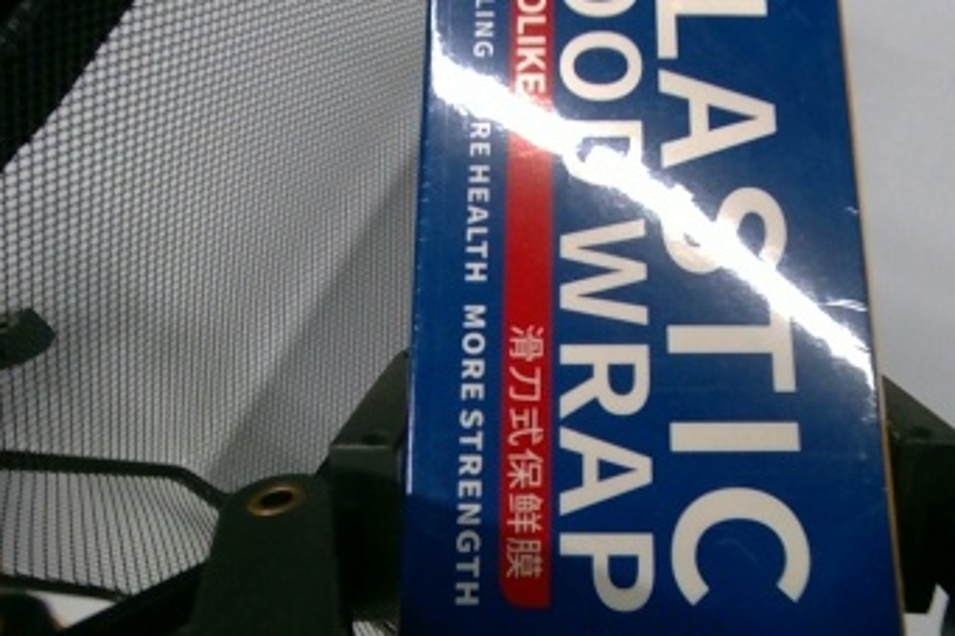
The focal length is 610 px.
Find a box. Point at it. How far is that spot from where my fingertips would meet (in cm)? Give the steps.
Where the fingertips would meet: at (615, 371), depth ≈ 11.2 cm
Box: at (648, 337), depth ≈ 7.0 cm
Ahead = object depth − fingertip depth = 7.0 − 11.2 = -4.2 cm
Right of the fingertips ≈ 0.0 cm
Down from the fingertips ≈ -0.6 cm
Straight-line distance = √(ahead² + right² + down²) = √((-4.2)² + 0.0² + (-0.6)²) = 4.2 cm
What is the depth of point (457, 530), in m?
0.066
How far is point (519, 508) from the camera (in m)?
0.066
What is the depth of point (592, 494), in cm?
6.6
